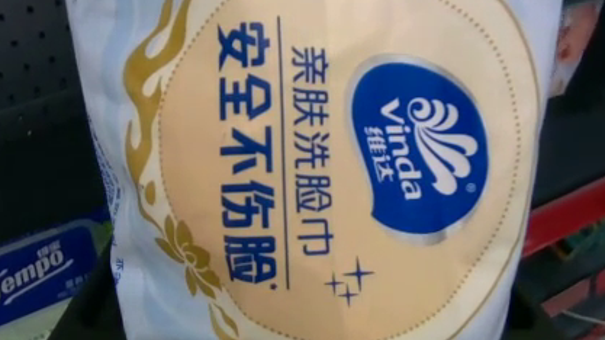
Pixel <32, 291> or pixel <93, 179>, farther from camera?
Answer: pixel <93, 179>
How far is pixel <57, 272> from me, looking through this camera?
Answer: about 0.284 m
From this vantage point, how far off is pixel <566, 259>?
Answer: about 0.859 m
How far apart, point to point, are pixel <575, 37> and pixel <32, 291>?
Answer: about 0.505 m
